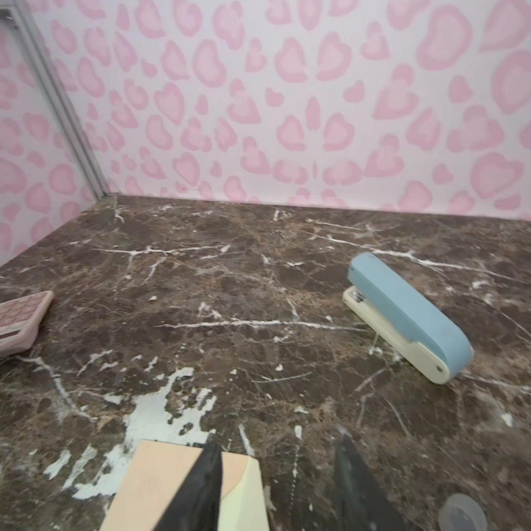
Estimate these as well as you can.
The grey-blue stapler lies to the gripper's right.
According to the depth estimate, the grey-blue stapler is 30.1 cm from the camera.
